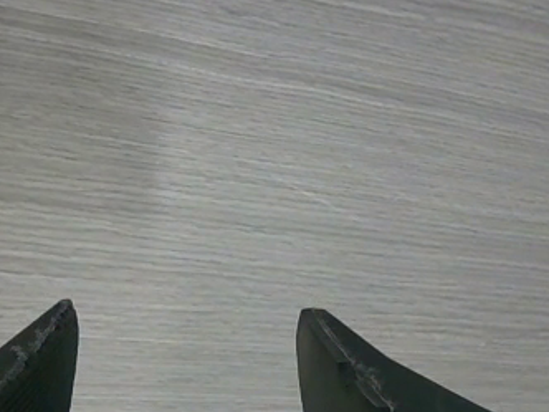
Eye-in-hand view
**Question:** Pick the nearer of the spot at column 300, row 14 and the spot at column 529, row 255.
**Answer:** The spot at column 300, row 14

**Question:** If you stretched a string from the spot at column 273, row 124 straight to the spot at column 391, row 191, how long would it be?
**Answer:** Approximately 6.6cm

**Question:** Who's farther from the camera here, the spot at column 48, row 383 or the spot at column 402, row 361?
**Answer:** The spot at column 402, row 361

